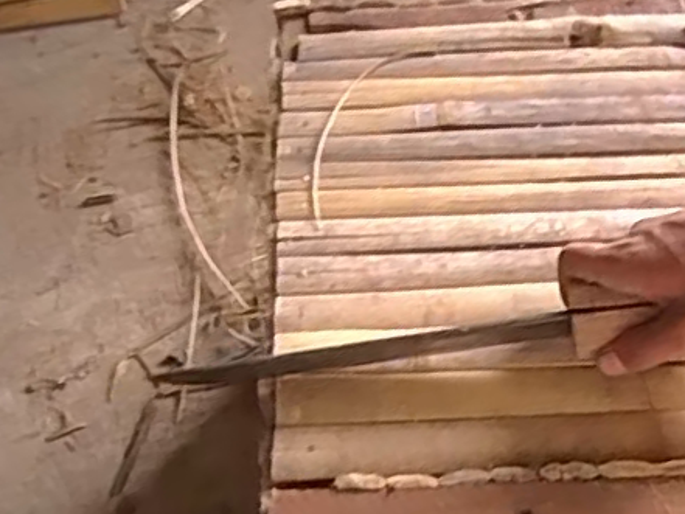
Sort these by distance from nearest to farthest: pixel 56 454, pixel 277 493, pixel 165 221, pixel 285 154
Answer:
1. pixel 277 493
2. pixel 285 154
3. pixel 56 454
4. pixel 165 221

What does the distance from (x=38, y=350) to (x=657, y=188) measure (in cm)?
76.2

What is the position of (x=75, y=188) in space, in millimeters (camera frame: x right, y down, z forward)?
(-343, -87, 1157)

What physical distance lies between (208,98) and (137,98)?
108 mm

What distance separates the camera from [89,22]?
51.62 inches

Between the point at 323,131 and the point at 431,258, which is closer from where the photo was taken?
the point at 431,258

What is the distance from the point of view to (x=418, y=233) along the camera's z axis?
1.783ft

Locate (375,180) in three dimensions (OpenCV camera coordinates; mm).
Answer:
(22, -49, 569)

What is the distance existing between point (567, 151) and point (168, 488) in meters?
0.60

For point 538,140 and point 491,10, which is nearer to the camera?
point 538,140

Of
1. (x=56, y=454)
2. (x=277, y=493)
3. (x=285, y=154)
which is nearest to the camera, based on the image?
(x=277, y=493)

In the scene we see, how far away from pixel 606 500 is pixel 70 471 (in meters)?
0.68

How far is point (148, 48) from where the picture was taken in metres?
1.28

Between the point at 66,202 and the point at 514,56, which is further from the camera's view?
the point at 66,202

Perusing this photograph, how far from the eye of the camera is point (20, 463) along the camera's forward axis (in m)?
0.97

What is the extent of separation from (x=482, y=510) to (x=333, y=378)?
0.11 metres

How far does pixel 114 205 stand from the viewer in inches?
44.85

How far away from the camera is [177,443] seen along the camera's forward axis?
0.96m

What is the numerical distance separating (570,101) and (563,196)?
0.07 m

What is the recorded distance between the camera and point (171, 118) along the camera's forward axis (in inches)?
47.46

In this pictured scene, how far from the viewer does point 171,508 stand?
0.93m

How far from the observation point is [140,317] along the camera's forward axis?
1050 mm

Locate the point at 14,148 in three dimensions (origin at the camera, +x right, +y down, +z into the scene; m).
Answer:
(-0.440, -0.146, 1.216)
